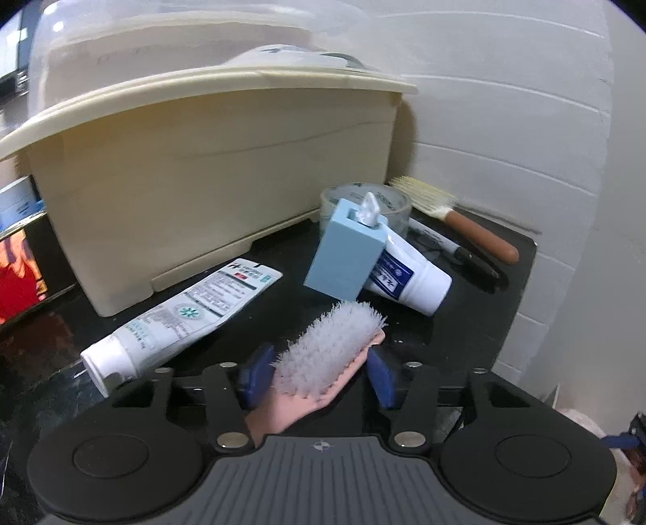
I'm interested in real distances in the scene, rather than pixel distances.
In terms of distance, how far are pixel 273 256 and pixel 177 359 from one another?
0.125 metres

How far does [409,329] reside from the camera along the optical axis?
191mm

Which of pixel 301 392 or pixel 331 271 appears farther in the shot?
pixel 331 271

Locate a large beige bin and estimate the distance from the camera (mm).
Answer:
[209,162], 197 mm

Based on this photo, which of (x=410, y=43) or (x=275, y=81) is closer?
(x=275, y=81)

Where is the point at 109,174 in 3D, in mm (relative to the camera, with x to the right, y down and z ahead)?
(-135, -69, 146)

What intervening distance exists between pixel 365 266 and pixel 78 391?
20.8 cm

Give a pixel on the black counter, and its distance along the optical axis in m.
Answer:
[464, 323], 0.195 m

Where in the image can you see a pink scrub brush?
(327, 355)

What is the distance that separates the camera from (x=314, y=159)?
10.78 inches

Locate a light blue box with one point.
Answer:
(343,250)

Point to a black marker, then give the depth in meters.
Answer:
[464,254], 0.253 meters

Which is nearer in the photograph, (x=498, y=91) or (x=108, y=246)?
(x=108, y=246)

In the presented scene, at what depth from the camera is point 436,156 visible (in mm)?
375

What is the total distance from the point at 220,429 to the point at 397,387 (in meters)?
0.054

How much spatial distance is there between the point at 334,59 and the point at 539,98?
249mm

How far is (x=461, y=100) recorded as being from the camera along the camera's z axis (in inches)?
12.06

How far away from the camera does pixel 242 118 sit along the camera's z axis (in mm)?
191

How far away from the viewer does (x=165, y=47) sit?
25.5cm

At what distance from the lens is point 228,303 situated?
0.658 ft

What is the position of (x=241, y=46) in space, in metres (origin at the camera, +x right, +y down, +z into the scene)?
(-0.119, -0.350, 0.328)

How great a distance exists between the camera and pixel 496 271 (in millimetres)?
247

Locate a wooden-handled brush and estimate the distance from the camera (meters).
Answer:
[456,218], 0.303 meters
